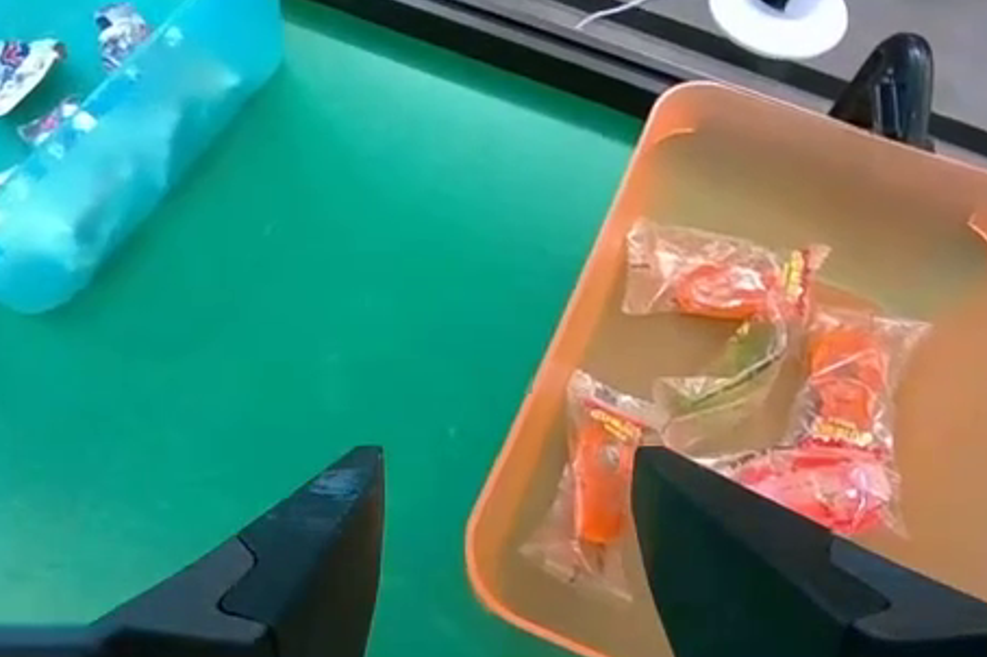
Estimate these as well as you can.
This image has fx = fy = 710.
> From which side should air be blown at the orange bin at (755, 170) to move it away from the photo's middle, left or right?
left
> The orange bin at (755, 170) should sit in the middle of the final image. Adding canvas is not allowed, only trimming: which side, right or left?
left
